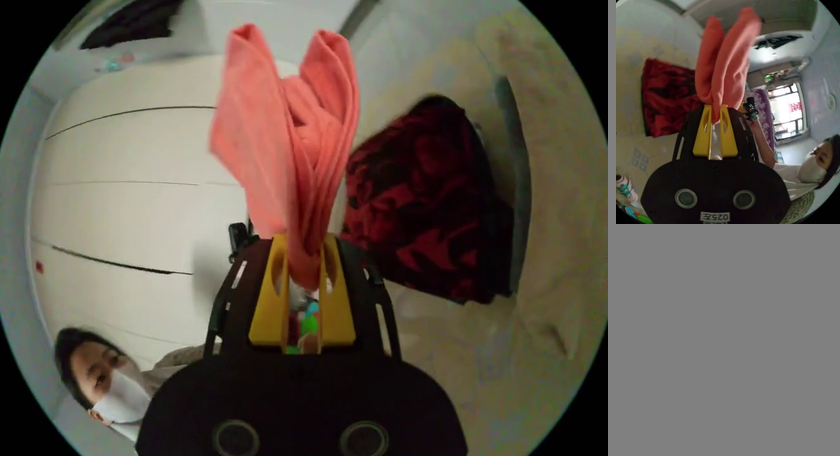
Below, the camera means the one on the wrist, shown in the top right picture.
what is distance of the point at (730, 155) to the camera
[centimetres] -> About 6.5 cm from the camera.
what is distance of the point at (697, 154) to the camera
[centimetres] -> About 6.1 cm from the camera.
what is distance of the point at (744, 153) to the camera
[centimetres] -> About 6.6 cm from the camera.
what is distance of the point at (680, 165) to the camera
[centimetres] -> About 4.5 cm from the camera.
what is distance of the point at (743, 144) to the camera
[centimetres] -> About 7.3 cm from the camera.
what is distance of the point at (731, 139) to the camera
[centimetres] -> About 7.7 cm from the camera.
